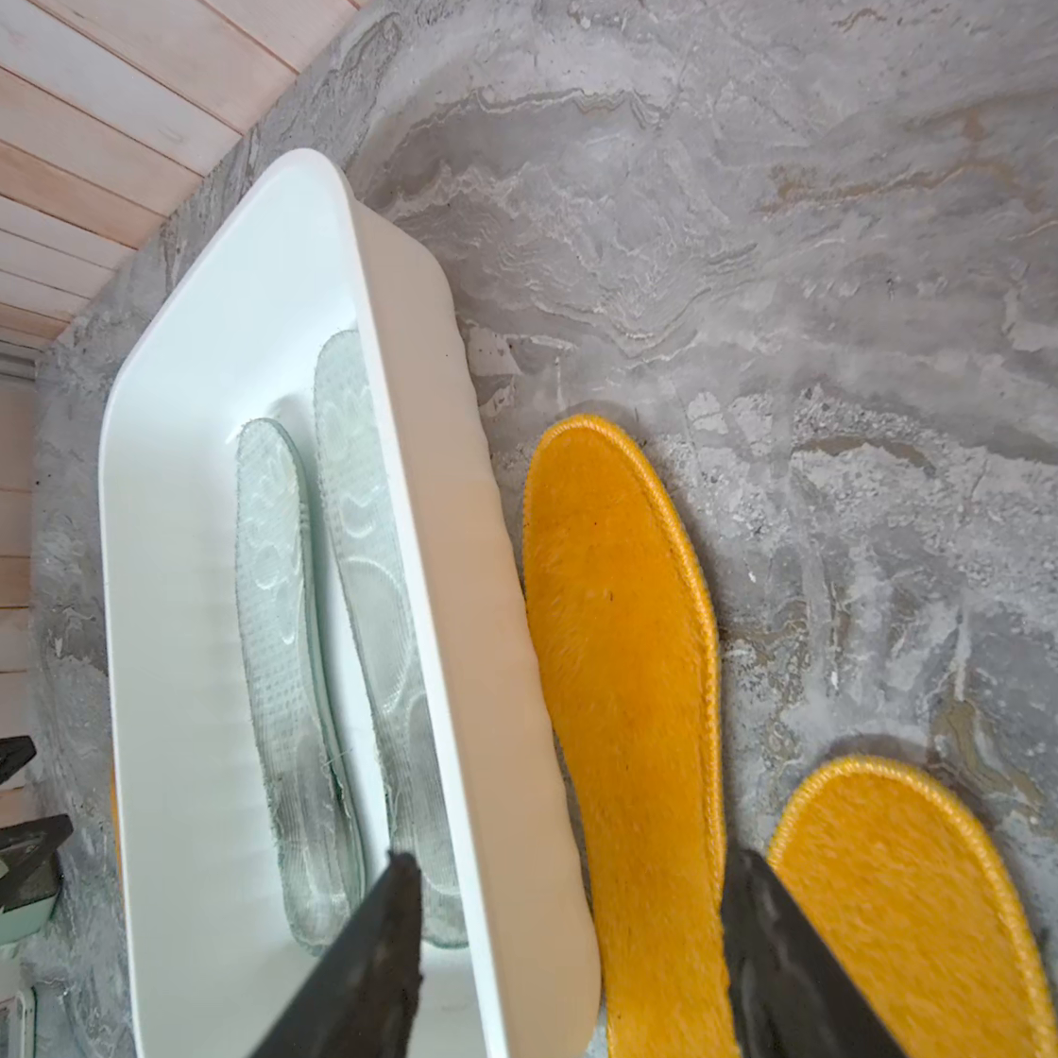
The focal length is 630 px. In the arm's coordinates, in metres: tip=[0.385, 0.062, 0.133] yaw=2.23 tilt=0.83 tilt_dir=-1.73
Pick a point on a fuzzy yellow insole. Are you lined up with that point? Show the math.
Fuzzy yellow insole: pixel (619, 600)
Where the gripper would land if it went straight down: (822, 746)
Error right in the image ≈ -0.067 m
Error up in the image ≈ 0.041 m
Image right, in the arm's axes = (cos(yaw), sin(yaw)) = (cos(2.23), sin(2.23)) = (-0.612, 0.790)
Image up, in the arm's axes = (-sin(yaw), cos(yaw)) = (-0.790, -0.612)
Move = error right × image right + error up × image up = -0.067 × (-0.612, 0.790) + 0.041 × (-0.790, -0.612) = (0.009, -0.078) m
New position = tip + move = (0.385, 0.062) + (0.009, -0.078) = (0.394, -0.016) m
Distance to move = √(0.009² + (-0.078)²) = 0.079 m
Lined up (within 0.02 m)? 0.079 ≥ 0.02, so no
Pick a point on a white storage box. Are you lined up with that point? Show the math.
White storage box: pixel (304, 269)
Where the gripper would land if it went straight down: (822, 746)
Error right in the image ≈ -0.230 m
Error up in the image ≈ 0.191 m
Image right, in the arm's axes = (cos(yaw), sin(yaw)) = (cos(2.23), sin(2.23)) = (-0.612, 0.790)
Image up, in the arm's axes = (-sin(yaw), cos(yaw)) = (-0.790, -0.612)
Move = error right × image right + error up × image up = -0.230 × (-0.612, 0.790) + 0.191 × (-0.790, -0.612) = (-0.010, -0.299) m
New position = tip + move = (0.385, 0.062) + (-0.010, -0.299) = (0.375, -0.237) m
Distance to move = √((-0.010)² + (-0.299)²) = 0.299 m
Lined up (within 0.02 m)? 0.299 ≥ 0.02, so no
